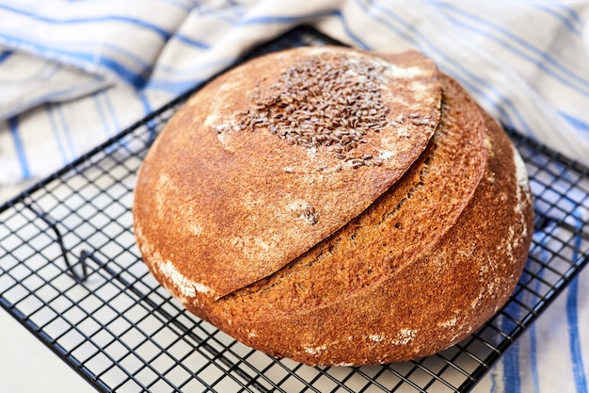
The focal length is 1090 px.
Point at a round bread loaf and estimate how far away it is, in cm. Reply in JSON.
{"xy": [337, 207], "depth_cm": 58.9}
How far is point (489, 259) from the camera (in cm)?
60.8
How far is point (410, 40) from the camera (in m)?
0.85
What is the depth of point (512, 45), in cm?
82.3
